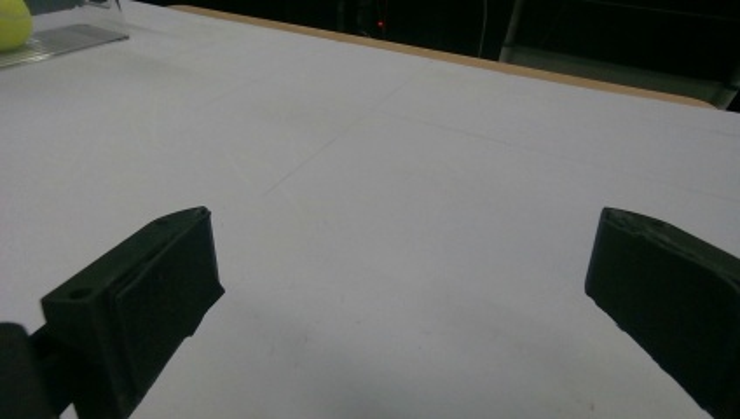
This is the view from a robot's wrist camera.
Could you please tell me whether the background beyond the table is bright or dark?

It is mostly dark.

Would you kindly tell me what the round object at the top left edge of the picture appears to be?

A tennis ball, partly cut off.

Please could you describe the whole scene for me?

Two dark gripper fingers reach in from the lower left and lower right over a mostly empty white tabletop with a wood-coloured edge. In the top left corner, part of a yellow-green ball can be seen with a clear plastic tray or holder. The area beyond the table is dark, with a small red light visible.

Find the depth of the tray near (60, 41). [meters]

~0.374 m

